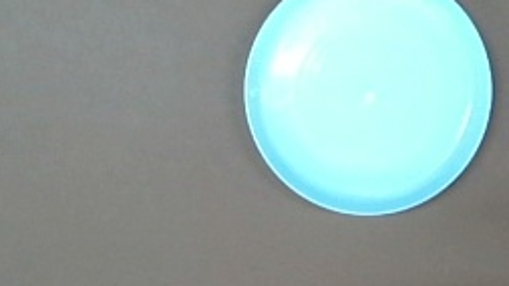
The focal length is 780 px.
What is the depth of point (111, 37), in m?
0.603
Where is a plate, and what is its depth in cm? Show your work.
Pixel: (369, 75)
Edges: (246, 90), (491, 90)
Size in pixels = 491 - 246 = 245 px
Real size: about 18.5 cm
Distance from the camera = focal length * real size / size in pixels = 780 * 18.5 / 245 = 58.9 cm
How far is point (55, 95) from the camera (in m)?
0.608
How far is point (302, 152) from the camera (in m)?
0.602
